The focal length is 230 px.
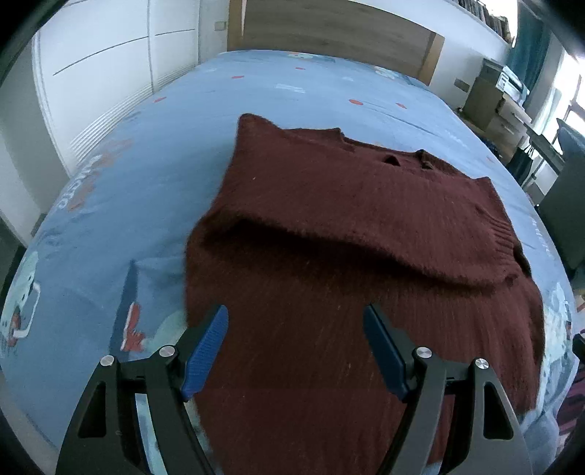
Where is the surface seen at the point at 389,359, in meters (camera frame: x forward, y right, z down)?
(0.075, 0.037, 0.046)

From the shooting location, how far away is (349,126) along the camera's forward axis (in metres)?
0.382

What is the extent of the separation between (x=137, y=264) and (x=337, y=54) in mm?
1749

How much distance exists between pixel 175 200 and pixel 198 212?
1.56 inches

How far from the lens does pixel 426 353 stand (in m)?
0.069

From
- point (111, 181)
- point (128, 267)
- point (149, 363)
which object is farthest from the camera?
point (111, 181)

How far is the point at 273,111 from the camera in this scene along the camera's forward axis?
1.241ft

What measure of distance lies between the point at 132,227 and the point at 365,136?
397 millimetres

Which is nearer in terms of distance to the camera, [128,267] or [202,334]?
[202,334]

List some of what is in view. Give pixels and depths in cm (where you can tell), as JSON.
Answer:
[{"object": "dark red knitted sweater", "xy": [347, 227]}, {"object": "blue bedspread", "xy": [109, 175], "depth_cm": 24.3}]

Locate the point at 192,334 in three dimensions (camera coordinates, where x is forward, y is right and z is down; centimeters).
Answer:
(8.2, -4.3, 3.8)

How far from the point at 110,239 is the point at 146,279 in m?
0.081

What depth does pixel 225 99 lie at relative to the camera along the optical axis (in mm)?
406

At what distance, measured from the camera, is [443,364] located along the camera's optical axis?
0.199 feet

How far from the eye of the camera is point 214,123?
0.334 metres

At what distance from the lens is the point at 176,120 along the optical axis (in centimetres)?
33.8

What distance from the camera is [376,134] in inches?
15.05

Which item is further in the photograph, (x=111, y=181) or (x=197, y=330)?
(x=111, y=181)
